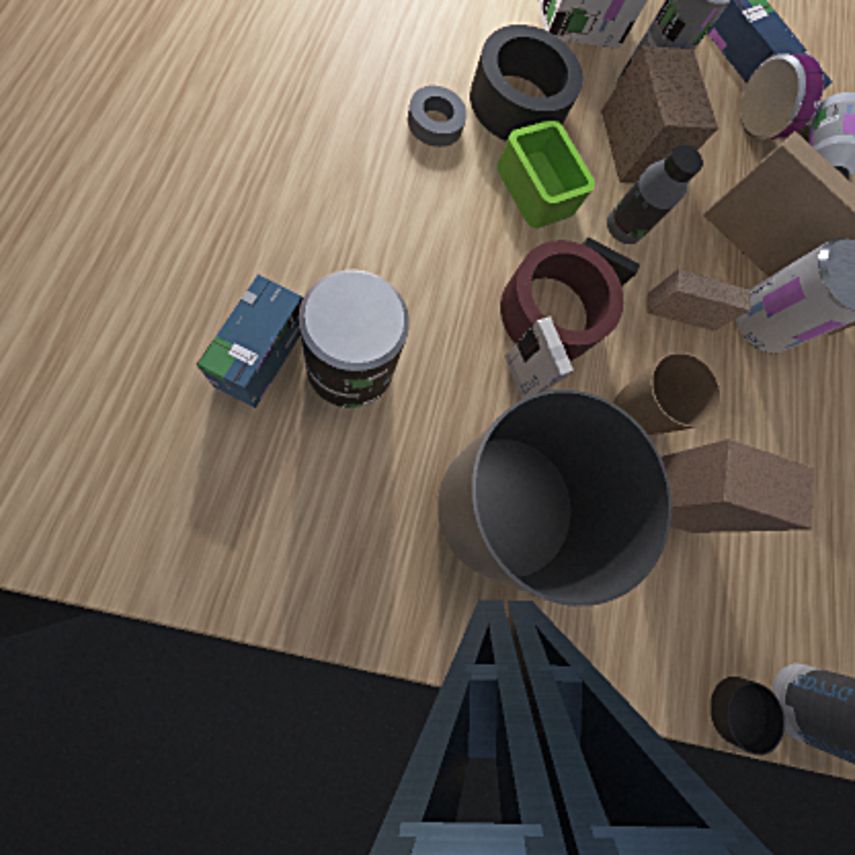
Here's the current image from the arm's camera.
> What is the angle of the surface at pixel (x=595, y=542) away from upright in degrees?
3 degrees
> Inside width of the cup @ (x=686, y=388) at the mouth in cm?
6 centimeters
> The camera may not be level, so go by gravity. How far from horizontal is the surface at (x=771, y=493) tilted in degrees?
0 degrees
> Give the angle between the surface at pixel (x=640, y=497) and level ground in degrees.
88 degrees
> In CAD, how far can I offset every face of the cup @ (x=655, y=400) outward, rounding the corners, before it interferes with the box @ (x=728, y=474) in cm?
2 centimeters
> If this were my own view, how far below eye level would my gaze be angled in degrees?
75 degrees
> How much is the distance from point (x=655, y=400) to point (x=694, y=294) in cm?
14 centimeters
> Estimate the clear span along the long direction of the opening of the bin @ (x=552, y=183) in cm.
7 centimeters
